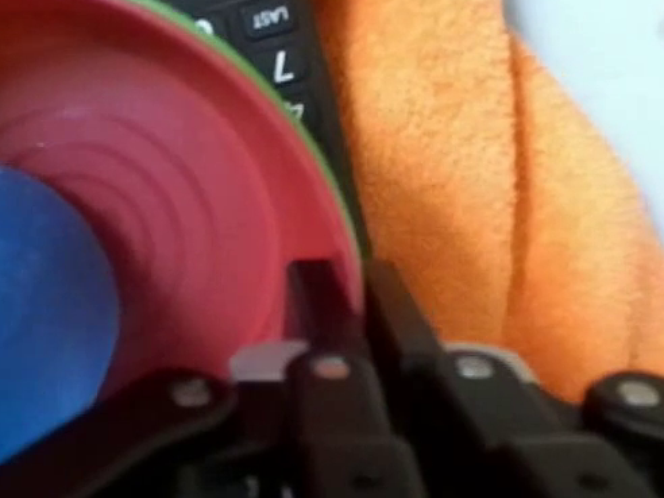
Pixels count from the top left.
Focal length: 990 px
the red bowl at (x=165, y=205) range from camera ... 18.4 cm
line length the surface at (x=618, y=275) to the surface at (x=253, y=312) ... 11.7 cm
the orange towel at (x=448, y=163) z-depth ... 23.9 cm
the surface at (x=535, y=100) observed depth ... 26.2 cm
